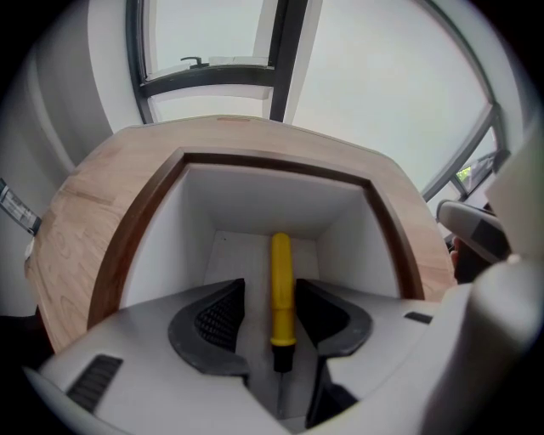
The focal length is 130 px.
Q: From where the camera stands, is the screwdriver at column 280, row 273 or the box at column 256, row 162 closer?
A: the box
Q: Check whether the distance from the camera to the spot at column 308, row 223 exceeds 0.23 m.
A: no
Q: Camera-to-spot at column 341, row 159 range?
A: 0.286 m
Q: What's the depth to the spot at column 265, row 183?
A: 0.074 m
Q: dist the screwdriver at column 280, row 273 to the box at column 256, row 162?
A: 0.085 m
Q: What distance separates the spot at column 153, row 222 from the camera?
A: 0.043 m
